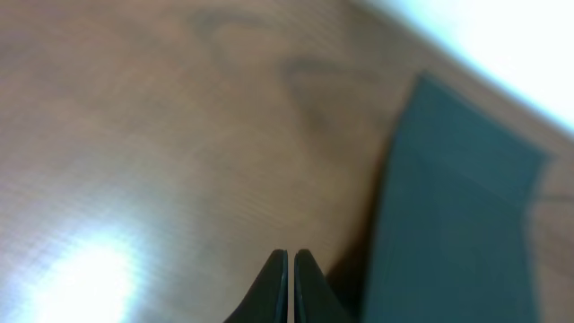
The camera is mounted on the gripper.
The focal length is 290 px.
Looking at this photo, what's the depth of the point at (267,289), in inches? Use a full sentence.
From where the picture was taken, the point at (267,289) is about 2.6 in away.
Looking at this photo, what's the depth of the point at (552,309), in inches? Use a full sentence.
From where the picture was taken, the point at (552,309) is about 13.9 in away.
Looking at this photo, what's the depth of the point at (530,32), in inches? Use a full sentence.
From where the picture was taken, the point at (530,32) is about 12.0 in away.
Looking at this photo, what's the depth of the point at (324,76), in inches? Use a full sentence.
From where the picture was taken, the point at (324,76) is about 11.1 in away.
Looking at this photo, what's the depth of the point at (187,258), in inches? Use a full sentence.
From where the picture was taken, the point at (187,258) is about 9.9 in away.
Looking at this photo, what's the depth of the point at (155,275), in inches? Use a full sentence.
From where the picture was taken, the point at (155,275) is about 9.7 in away.
